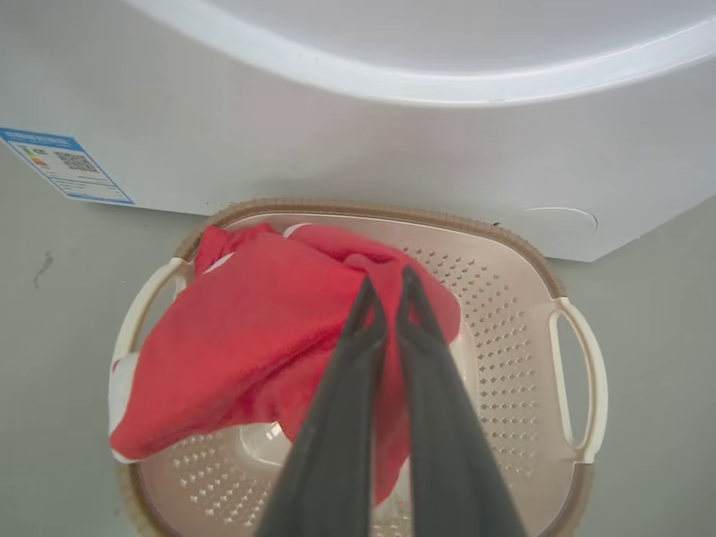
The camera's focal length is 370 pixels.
measured distance the surface at (x=645, y=145) to the washing machine at (x=401, y=149) (mm)	174
measured distance the surface at (x=505, y=71) to the basket at (x=520, y=245) (mm)	136
measured distance the surface at (x=541, y=492) to the surface at (x=506, y=92) (mm)	276
measured distance the surface at (x=390, y=20) to the surface at (x=118, y=66) (mm)	172
the basket at (x=520, y=245) depth value (mm)	294
shallower of the washing machine at (x=401, y=149) and the surface at (x=411, y=26)	surface at (x=411, y=26)
depth reading for the surface at (x=541, y=492) (mm)	251
